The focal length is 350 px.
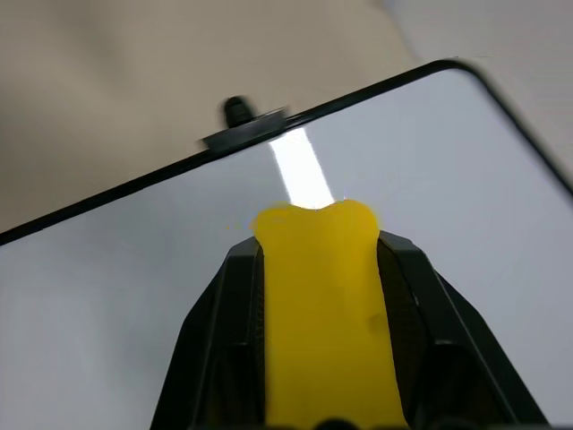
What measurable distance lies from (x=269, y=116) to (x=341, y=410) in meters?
0.090

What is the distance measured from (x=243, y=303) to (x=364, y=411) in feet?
0.116

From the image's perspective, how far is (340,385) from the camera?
76 mm

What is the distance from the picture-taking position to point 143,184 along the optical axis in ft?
0.386

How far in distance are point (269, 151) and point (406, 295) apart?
0.069 m

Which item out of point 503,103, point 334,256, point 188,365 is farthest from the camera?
point 503,103

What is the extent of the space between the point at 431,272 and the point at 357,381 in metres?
0.028

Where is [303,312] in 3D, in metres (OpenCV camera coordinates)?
(0.005, 0.023, 0.084)

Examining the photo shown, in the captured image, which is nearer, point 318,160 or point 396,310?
point 396,310

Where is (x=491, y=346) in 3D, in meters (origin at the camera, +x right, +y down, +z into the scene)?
(0.037, 0.023, 0.062)

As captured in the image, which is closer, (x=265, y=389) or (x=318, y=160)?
(x=265, y=389)

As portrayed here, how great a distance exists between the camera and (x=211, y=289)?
0.248ft

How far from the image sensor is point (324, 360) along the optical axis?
0.079 meters

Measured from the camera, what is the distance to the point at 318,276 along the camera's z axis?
88 mm

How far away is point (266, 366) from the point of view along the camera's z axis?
0.251 ft

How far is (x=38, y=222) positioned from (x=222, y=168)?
0.062m

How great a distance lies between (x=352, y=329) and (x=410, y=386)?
0.059 feet

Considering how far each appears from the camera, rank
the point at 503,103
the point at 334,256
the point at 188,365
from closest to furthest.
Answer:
1. the point at 188,365
2. the point at 334,256
3. the point at 503,103

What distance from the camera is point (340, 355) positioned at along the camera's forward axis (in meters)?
0.079

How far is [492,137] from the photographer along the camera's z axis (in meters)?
0.120

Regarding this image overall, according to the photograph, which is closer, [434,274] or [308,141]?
[434,274]

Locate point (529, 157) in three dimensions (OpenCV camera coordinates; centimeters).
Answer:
(8.4, -1.9, 11.8)

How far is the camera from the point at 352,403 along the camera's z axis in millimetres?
75
